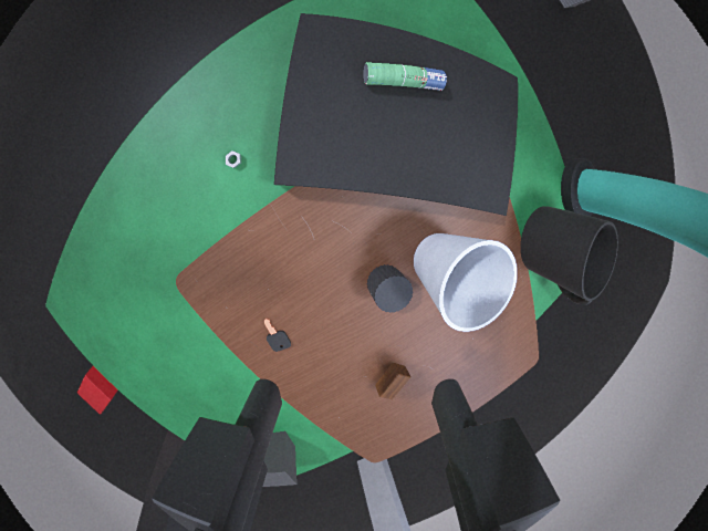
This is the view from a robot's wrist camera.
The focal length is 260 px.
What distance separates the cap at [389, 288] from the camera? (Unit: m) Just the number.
0.225
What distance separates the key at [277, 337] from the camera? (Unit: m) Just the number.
0.253
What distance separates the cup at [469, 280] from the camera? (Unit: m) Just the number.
0.240
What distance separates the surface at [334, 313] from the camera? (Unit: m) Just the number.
0.259
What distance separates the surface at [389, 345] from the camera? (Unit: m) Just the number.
0.285
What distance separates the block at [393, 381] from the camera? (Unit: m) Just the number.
0.275
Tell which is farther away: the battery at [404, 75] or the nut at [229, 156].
nut
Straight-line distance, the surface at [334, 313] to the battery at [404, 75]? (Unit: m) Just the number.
0.225
